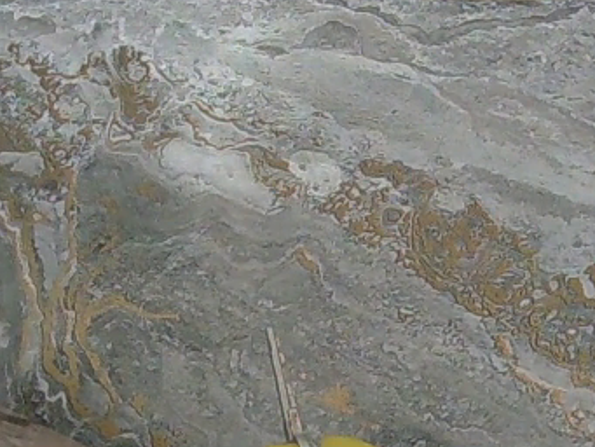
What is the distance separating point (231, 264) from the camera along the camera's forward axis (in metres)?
0.195

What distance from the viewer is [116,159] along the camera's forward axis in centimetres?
21.2

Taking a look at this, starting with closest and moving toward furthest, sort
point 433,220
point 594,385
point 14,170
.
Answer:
point 594,385 < point 433,220 < point 14,170

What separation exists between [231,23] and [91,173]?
2.62 inches

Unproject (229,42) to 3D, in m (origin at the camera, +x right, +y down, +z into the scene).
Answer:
(-0.022, -0.059, 0.221)

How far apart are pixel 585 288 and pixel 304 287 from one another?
0.075m

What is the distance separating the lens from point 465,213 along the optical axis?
19.1 centimetres

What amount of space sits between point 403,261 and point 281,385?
0.047m

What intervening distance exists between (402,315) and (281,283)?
0.113 feet

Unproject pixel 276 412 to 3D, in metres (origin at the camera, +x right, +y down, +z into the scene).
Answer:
(-0.005, 0.050, 0.180)

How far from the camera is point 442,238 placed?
190 millimetres

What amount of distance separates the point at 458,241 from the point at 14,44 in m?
0.161

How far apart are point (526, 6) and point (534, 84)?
28 millimetres

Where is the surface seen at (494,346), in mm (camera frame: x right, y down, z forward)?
(52, 32, 178)

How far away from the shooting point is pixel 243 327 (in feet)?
0.618

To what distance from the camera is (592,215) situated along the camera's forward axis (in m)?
0.187

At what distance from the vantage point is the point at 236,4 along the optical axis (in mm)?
226

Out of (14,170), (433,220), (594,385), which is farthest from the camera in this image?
(14,170)

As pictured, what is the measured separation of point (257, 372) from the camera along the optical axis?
0.184m

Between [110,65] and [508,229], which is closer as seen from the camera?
[508,229]

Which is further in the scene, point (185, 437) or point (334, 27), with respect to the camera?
point (334, 27)

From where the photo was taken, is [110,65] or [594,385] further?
[110,65]

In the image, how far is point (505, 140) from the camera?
7.77 inches
